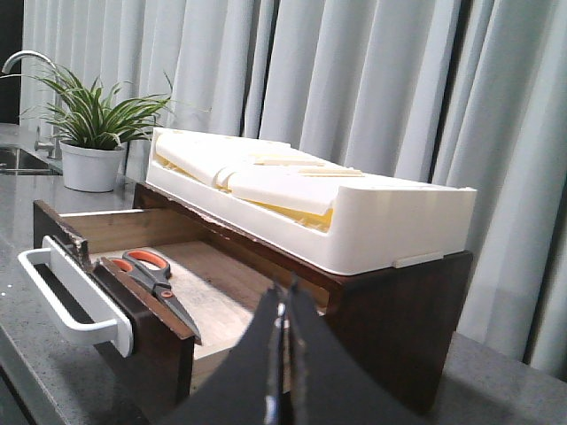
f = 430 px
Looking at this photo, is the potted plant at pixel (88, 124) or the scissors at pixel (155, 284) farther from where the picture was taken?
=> The potted plant
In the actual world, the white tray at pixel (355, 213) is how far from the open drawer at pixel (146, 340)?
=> 0.177 meters
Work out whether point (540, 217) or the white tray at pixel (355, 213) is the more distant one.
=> Point (540, 217)
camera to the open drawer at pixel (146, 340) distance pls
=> 0.301 meters
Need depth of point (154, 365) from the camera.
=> 0.294 meters
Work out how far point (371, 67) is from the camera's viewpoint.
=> 0.813 meters
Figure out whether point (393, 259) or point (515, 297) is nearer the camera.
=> Point (393, 259)
